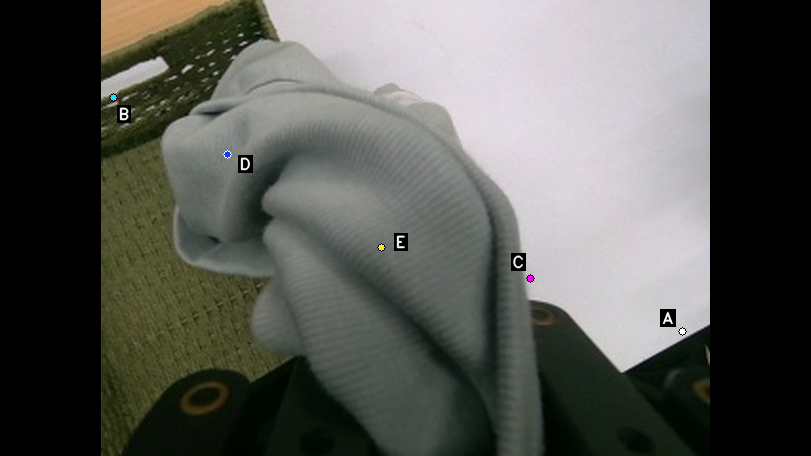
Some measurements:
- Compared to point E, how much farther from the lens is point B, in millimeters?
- 253 millimeters
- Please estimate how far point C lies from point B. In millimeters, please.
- 402 millimeters
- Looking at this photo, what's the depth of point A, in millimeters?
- 428 millimeters
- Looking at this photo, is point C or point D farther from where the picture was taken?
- point C
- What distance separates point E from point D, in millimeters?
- 42 millimeters
